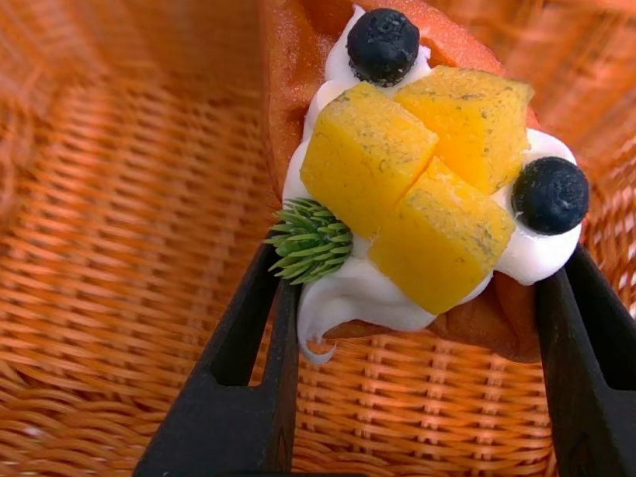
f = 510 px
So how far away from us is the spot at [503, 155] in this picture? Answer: That's 94 millimetres.
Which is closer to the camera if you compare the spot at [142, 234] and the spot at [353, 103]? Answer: I'd say the spot at [353, 103].
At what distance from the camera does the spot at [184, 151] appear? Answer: Somewhere near 212 millimetres.
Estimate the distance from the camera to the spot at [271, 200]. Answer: 209 millimetres or so.
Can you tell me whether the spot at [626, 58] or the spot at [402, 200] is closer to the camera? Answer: The spot at [402, 200], by the look of it.
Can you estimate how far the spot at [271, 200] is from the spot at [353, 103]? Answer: They're about 116 millimetres apart.
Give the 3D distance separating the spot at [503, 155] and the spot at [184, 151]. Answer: About 149 millimetres apart.
